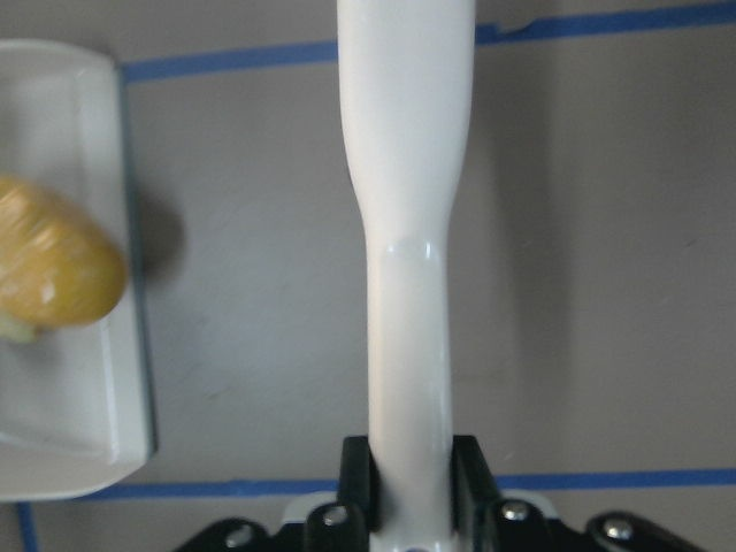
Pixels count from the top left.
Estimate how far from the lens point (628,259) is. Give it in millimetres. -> 276 millimetres.
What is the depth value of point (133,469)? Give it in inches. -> Approximately 12.3 inches.
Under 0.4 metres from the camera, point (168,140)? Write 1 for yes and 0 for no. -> 1
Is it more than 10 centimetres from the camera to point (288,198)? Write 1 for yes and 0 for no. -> 1
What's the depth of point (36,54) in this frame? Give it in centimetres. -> Depth: 28.2 centimetres.
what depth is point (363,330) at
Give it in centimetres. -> Maybe 29.5 centimetres.
